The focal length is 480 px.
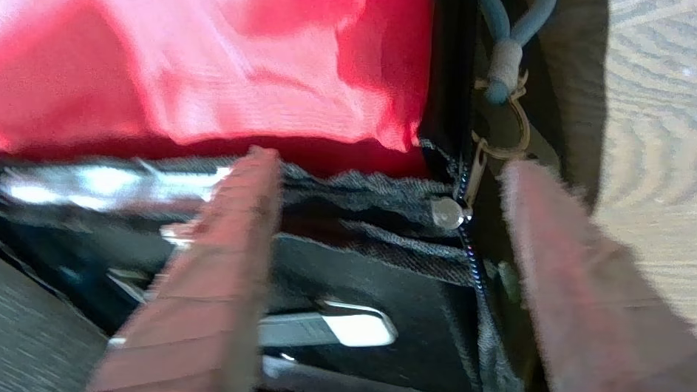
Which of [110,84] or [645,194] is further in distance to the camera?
[645,194]

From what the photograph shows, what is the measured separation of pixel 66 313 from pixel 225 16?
2.122 feet

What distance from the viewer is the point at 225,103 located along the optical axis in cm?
18.2

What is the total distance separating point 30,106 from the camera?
0.755 feet

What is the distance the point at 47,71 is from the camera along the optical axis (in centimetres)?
21.2

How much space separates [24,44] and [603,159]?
0.992ft

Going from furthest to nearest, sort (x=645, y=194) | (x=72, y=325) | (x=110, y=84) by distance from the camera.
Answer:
(x=72, y=325)
(x=645, y=194)
(x=110, y=84)

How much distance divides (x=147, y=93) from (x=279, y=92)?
0.066 metres

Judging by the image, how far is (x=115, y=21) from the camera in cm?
18.4

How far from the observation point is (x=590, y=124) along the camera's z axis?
26.8cm

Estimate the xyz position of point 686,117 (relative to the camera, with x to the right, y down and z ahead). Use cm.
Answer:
(17.5, -4.1, 24.4)

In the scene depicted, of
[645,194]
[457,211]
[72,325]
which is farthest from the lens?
[72,325]

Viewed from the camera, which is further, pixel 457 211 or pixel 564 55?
pixel 564 55

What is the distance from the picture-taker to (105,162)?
0.728 feet

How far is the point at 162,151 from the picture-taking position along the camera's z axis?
8.18 inches

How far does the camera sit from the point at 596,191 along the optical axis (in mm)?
298

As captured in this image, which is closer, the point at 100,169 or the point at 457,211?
the point at 457,211

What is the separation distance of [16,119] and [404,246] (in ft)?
0.689

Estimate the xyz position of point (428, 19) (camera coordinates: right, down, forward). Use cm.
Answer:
(2.2, -5.0, 13.5)

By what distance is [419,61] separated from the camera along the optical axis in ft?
0.457

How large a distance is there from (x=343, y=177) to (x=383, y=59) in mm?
40

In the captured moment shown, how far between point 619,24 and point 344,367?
234 mm

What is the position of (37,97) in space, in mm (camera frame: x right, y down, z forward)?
(-147, -47, 225)
